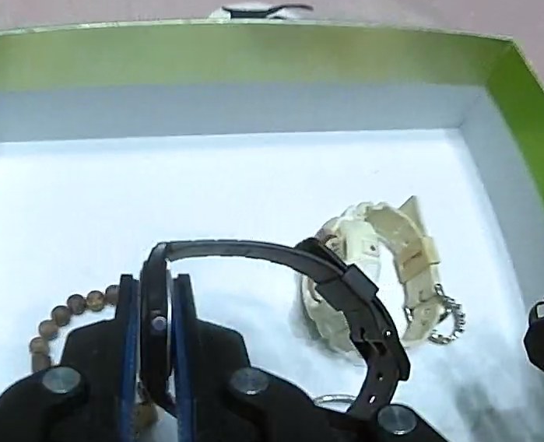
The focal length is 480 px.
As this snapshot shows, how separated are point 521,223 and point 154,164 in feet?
0.627

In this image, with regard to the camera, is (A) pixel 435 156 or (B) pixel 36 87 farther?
(A) pixel 435 156

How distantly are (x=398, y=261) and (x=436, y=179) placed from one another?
60 mm

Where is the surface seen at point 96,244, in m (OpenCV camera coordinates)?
(-0.075, 0.011, 0.198)

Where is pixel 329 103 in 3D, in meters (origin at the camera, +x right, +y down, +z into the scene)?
(0.030, -0.057, 0.232)

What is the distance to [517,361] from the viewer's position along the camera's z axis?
0.691 ft

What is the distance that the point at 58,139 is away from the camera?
21.7 cm

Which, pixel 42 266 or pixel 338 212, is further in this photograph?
pixel 338 212

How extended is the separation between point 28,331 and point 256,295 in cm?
9.6

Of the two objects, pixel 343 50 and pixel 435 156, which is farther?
pixel 435 156

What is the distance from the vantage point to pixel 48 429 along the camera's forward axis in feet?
0.204

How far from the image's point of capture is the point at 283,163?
9.37 inches

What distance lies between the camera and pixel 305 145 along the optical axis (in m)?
0.246

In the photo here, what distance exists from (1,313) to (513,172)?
254 mm

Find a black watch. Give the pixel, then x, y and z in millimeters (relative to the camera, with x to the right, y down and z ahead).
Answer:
(357,296), at (23, 20, 126)

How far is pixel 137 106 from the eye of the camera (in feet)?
0.681

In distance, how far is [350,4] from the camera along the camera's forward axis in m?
0.325

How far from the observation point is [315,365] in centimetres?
19.3
